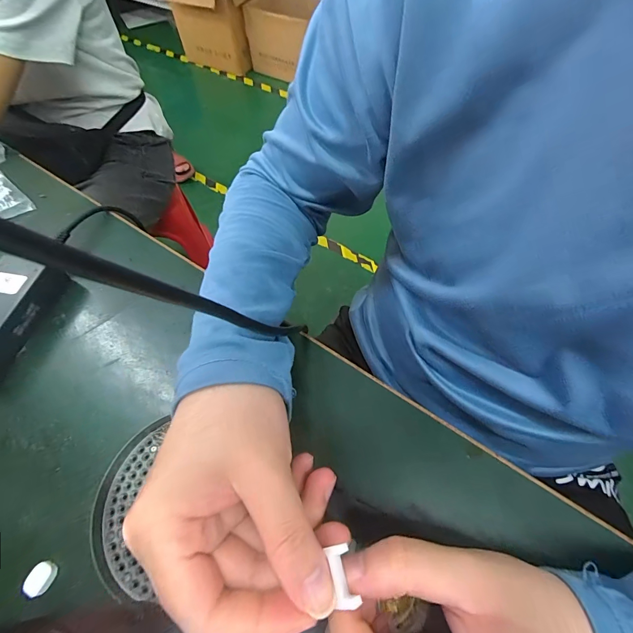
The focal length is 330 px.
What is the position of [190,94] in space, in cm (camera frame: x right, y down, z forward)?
(-88.4, -155.0, 233.0)

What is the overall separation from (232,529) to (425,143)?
23.8 cm

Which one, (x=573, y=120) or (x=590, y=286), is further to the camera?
(x=590, y=286)

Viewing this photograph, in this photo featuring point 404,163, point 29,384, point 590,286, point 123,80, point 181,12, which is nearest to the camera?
point 590,286

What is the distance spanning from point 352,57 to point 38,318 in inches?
13.13

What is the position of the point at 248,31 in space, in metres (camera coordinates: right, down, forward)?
(-0.384, -1.613, 1.888)

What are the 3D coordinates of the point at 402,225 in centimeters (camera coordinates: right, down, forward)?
(7.1, -7.5, 27.4)

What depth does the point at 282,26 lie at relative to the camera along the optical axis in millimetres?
1906

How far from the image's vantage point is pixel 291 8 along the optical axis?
1.939 metres

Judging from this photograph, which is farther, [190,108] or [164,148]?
[190,108]

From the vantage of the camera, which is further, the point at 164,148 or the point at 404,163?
the point at 164,148

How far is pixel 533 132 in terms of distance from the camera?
0.162m

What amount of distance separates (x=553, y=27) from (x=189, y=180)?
1.733 m

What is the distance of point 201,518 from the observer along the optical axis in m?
0.142

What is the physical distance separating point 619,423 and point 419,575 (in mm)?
186

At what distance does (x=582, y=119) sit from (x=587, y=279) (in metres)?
0.079

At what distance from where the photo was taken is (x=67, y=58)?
1.718ft

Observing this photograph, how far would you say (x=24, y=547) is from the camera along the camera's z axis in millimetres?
222

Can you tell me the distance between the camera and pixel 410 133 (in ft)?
0.665

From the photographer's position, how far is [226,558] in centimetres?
15.1

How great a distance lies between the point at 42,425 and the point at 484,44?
14.87 inches

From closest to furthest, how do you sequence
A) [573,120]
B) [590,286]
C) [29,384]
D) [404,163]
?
1. [573,120]
2. [590,286]
3. [404,163]
4. [29,384]

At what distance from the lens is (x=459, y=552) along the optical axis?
6.05 inches
